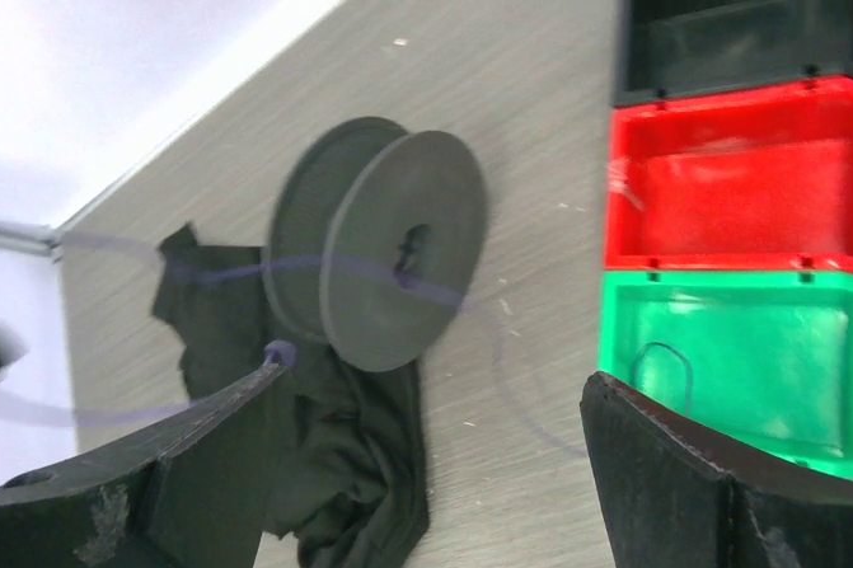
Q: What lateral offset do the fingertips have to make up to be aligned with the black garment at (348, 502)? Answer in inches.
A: 3.3 inches to the left
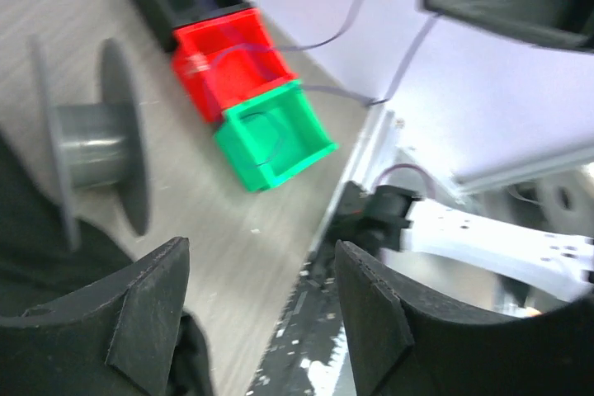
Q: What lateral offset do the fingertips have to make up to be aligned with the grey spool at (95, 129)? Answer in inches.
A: 6.0 inches to the left
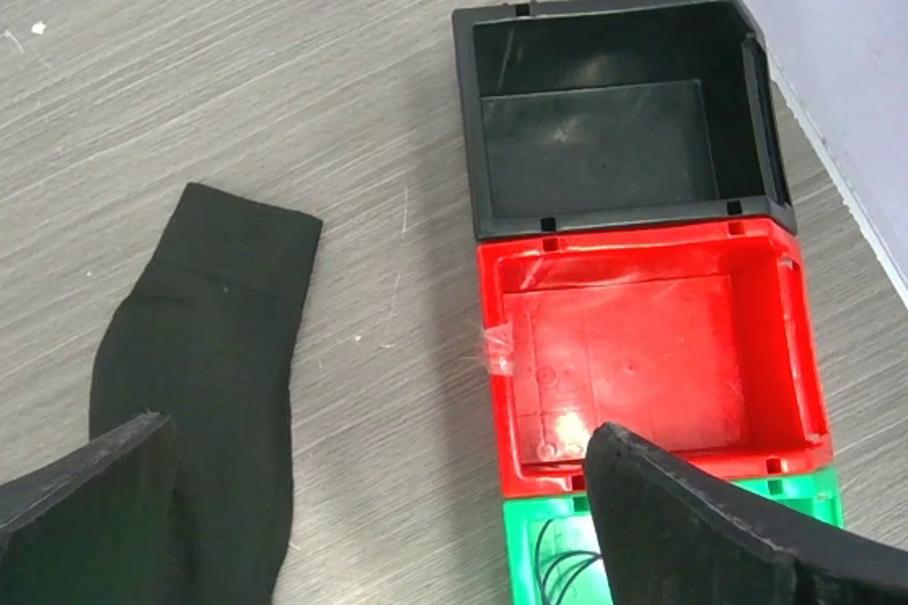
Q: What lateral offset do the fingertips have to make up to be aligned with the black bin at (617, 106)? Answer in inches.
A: 5.5 inches to the right
